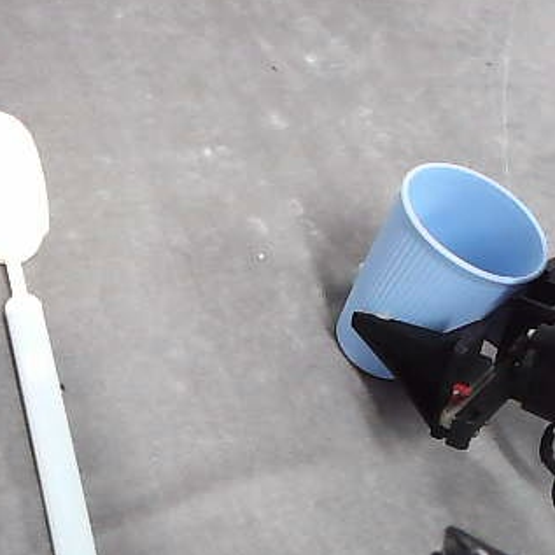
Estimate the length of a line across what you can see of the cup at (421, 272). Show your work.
Real span ≈ 7.2 cm
Opposite edges: (371, 247), (495, 309)
Span in pixels = √((495 - 371)² + (309 - 247)²) = 139 px
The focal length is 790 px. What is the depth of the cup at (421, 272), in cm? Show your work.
Distance = focal length × real span / span in pixels = 790 × 7.2 / 139 = 40.9 cm
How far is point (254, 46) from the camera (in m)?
0.629
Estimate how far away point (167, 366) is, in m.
0.446
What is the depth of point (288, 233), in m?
0.533
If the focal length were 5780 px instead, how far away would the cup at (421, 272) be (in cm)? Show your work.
Distance = focal length × real span / span in pixels = 5780 × 7.2 / 139 = 299.4 cm
